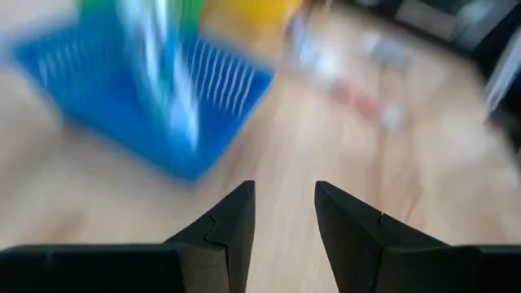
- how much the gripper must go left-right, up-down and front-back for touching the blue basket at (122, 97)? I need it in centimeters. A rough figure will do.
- left by 14 cm; up by 2 cm; forward by 14 cm
